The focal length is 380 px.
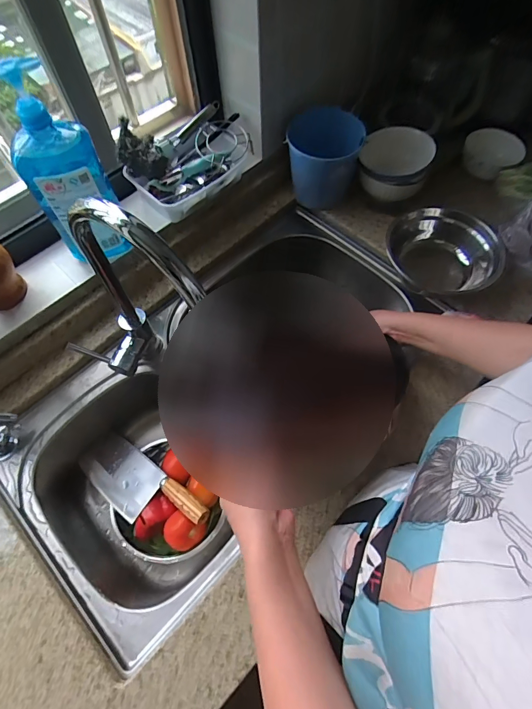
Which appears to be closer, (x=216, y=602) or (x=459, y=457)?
(x=459, y=457)

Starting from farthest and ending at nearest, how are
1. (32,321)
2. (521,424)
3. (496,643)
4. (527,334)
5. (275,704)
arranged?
(32,321)
(527,334)
(275,704)
(521,424)
(496,643)

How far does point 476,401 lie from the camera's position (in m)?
0.272

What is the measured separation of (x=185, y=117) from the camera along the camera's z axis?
2.869 feet

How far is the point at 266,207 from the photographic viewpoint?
813 millimetres

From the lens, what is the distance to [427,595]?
0.203m

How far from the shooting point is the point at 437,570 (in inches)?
8.16

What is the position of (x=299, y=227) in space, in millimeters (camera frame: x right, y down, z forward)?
(75, -282, 842)

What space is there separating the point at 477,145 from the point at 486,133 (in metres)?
0.029

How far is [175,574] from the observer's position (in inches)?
26.51

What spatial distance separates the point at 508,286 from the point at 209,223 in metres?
0.606

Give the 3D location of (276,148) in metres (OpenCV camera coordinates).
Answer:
(0.021, -0.427, 0.784)

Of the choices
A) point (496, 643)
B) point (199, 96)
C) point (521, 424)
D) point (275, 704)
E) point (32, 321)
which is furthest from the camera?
point (199, 96)

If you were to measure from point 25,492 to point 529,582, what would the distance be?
670 millimetres

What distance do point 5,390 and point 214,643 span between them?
1.674ft

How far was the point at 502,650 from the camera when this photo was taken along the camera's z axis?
0.534 ft

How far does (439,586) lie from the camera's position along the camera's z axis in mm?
201

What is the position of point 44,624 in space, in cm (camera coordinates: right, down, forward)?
(-29.2, 35.6, 49.9)

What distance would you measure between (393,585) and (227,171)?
715mm

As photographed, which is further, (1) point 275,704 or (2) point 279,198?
(2) point 279,198

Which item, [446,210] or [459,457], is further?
[446,210]

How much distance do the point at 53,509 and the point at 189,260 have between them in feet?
1.690

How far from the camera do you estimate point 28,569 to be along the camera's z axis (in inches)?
20.77
